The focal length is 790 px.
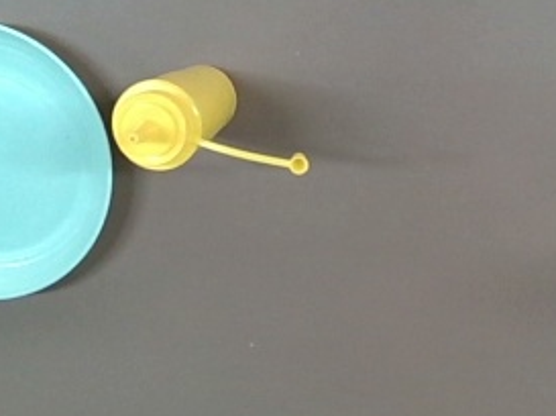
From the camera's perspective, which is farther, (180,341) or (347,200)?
(180,341)

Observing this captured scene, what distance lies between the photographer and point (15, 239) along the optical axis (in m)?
0.586

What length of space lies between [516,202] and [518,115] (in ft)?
0.201

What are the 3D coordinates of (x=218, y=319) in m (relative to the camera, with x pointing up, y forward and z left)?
(-0.082, 0.591, 0.043)

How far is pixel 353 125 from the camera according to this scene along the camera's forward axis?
541 millimetres

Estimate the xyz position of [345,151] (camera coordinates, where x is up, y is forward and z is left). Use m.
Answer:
(0.039, 0.546, -0.047)

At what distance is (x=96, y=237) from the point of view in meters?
0.585

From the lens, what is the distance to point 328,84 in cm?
53.6

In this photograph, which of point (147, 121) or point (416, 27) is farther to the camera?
point (416, 27)

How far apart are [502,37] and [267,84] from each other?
0.528 feet

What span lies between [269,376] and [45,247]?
0.190m

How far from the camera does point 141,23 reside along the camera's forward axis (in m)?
0.542

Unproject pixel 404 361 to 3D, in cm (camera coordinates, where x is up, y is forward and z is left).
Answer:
(-11.3, 58.2, -9.4)

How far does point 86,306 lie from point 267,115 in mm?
202

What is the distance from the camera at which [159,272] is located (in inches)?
23.12

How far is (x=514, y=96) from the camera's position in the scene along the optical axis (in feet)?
1.715

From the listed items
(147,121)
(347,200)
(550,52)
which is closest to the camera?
(147,121)

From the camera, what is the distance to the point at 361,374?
58.9cm

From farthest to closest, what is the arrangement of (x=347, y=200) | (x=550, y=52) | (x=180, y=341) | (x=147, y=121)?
(x=180, y=341)
(x=347, y=200)
(x=550, y=52)
(x=147, y=121)

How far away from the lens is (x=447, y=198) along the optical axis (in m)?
0.546

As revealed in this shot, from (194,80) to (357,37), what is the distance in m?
0.126

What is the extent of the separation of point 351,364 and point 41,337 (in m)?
0.236

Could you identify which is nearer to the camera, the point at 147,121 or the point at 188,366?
the point at 147,121
